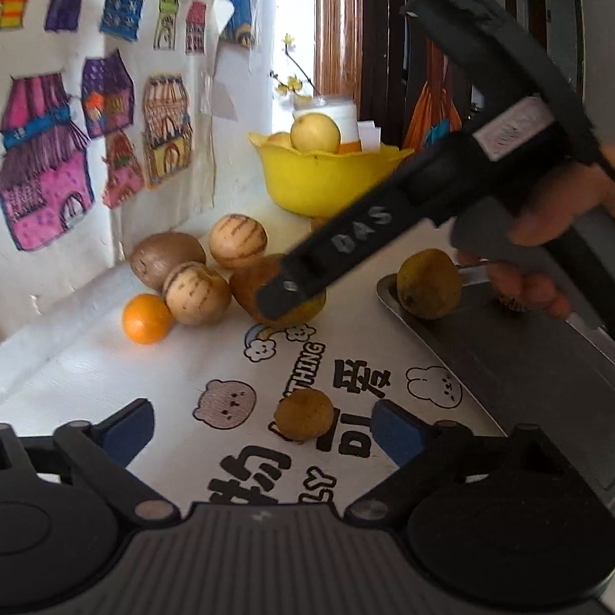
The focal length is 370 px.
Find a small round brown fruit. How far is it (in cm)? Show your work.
Pixel: (305, 414)
Endpoints: (281, 435), (327, 396)
Size in the image = sqrt((327 - 281)**2 + (435 - 396)**2) = 60 px
True size ~ 3.0 cm
Distance from the camera = focal length * true size / size in the image = 370 * 3.0 / 60 = 18.5 cm
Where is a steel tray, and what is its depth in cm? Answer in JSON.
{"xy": [532, 367], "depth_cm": 22.1}
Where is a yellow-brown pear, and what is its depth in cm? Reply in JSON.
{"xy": [428, 284], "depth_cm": 24.5}
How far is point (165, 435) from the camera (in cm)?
18.1
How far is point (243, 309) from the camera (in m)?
0.263
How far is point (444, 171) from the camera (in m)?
0.109
